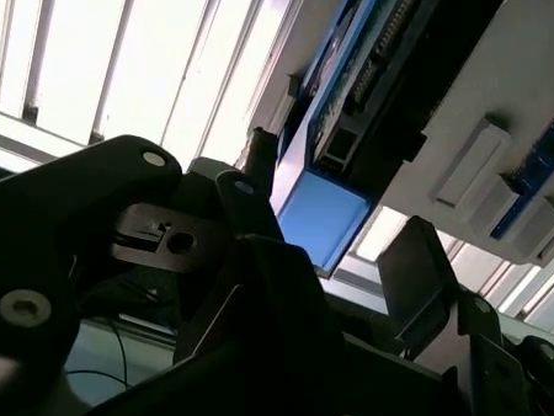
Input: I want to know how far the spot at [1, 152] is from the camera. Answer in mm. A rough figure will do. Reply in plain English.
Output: Around 306 mm.
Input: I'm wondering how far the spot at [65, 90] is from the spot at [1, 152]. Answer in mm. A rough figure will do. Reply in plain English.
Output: I'd say 61 mm.
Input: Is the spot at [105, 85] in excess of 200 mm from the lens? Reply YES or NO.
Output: YES
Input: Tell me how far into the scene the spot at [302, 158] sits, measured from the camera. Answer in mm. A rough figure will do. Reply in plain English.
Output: Close to 142 mm.
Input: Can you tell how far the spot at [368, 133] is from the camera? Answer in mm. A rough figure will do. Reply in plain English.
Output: Around 129 mm.
